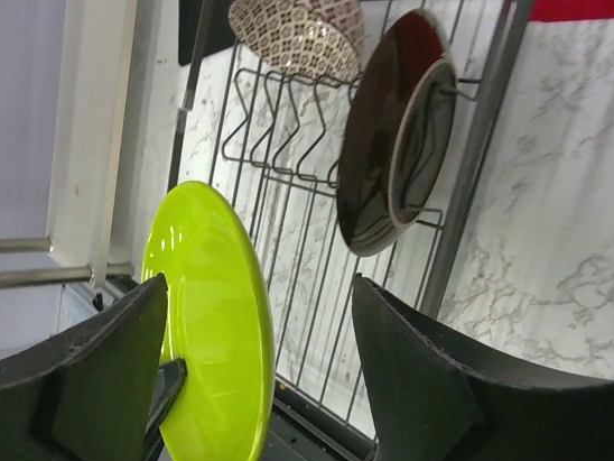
Sideways direction to move the gripper away from the green plate at 211,337?
Answer:
Right
If the gripper wants to line up with the dark red plate at 390,135, which way should it move laterally?
Answer:
Right
Which side of the rack at 474,168 is the green plate at 211,337 on in the image, left or right?
Answer:
Left
If the robot picked up the rack at 474,168, which way would it have to carry it in the image to reach the green plate at 211,337, down or up?
Answer:
Down
To get the green plate at 211,337 onto the dark red plate at 390,135, is the required image direction down or up?
Answer:
Up
